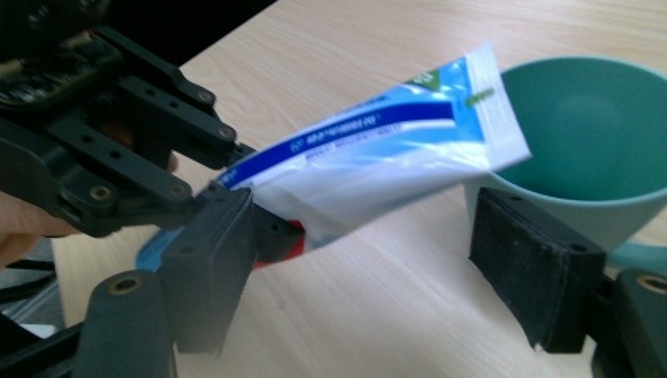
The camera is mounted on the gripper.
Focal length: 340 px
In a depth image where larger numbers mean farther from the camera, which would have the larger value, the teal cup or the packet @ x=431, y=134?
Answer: The teal cup.
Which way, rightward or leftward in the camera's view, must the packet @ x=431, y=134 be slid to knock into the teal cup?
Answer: Rightward.
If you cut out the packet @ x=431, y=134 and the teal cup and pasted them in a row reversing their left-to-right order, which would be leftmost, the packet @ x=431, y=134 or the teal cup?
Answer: The teal cup.
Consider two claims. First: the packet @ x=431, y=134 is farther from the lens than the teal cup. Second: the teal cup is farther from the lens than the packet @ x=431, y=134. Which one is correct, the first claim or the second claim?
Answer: The second claim.
